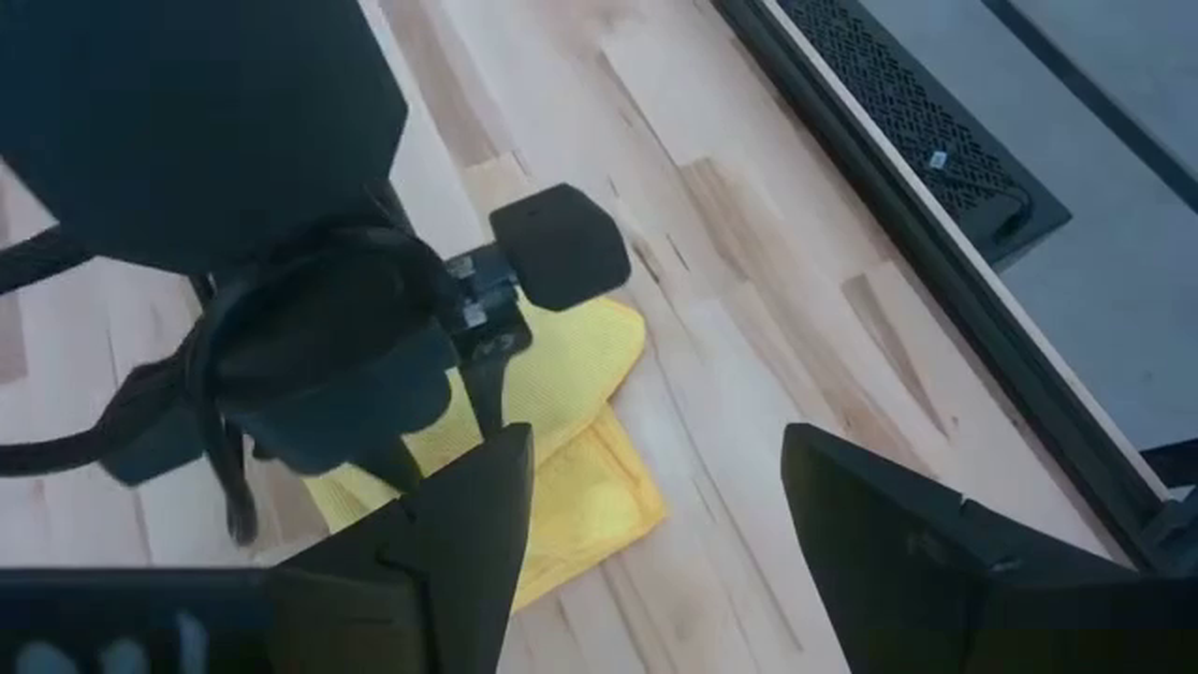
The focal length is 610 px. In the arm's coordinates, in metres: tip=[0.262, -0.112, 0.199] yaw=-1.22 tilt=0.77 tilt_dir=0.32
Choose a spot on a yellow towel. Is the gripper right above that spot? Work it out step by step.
Yellow towel: at (596, 497)
Going straight down, the gripper lands at: (609, 545)
Gap right in the image ≈ -0.006 m
Gap up in the image ≈ 0.024 m
Image right, in the arm's axes = (cos(yaw), sin(yaw)) = (cos(-1.22), sin(-1.22)) = (0.344, -0.939)
Image up, in the arm's axes = (-sin(yaw), cos(yaw)) = (0.939, 0.344)
Move = gap right · image right + gap up · image up = -0.006 · (0.344, -0.939) + 0.024 · (0.939, 0.344) = (0.020, 0.014) m
New position = tip + move = (0.262, -0.112) + (0.020, 0.014) = (0.282, -0.098) m
Distance to move = √(0.020² + 0.014²) = 0.024 m
Lined up (within 0.02 m)? 0.024 ≥ 0.02, so no
